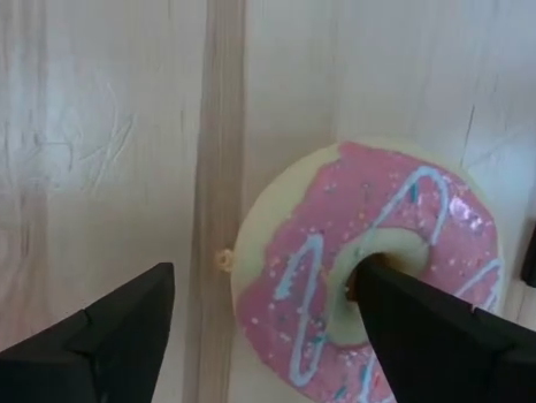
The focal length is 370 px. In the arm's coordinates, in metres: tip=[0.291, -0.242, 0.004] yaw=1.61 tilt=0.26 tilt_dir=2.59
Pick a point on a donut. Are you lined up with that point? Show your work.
Donut: at (367, 199)
Going straight down, the gripper lands at: (270, 275)
Error right in the picture ≈ 0.020 m
Error up in the picture ≈ 0.023 m
Picture right, in the arm's axes = (cos(yaw), sin(yaw)) = (cos(1.61), sin(1.61)) = (-0.039, 0.999)
Picture up, in the arm's axes = (-sin(yaw), cos(yaw)) = (-0.999, -0.039)
Move = error right × picture right + error up × picture up = 0.020 × (-0.039, 0.999) + 0.023 × (-0.999, -0.039) = (-0.024, 0.019) m
Target = tip + move = (0.291, -0.242) + (-0.024, 0.019) = (0.267, -0.223) m
Distance to move = √((-0.024)² + 0.019²) = 0.031 m
Lined up (within 0.02 m)? 0.031 ≥ 0.02, so no
